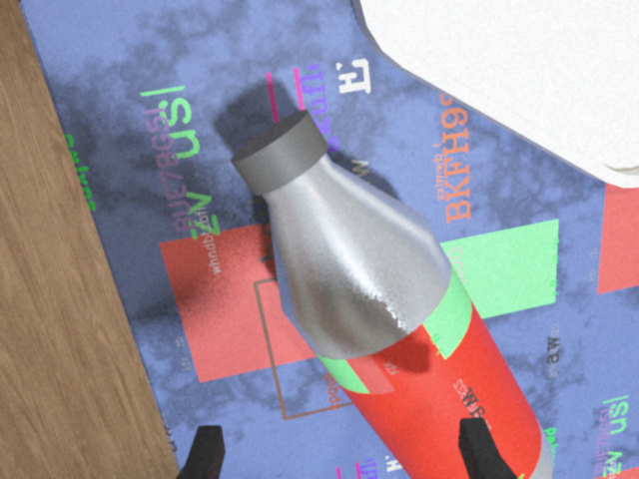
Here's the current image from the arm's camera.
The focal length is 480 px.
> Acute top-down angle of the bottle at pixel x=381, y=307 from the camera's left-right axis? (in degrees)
about 58 degrees
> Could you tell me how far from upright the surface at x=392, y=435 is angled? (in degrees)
about 43 degrees
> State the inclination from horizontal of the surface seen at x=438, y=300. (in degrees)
about 36 degrees
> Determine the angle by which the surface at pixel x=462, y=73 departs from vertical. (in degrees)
about 90 degrees
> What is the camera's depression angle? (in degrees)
about 67 degrees
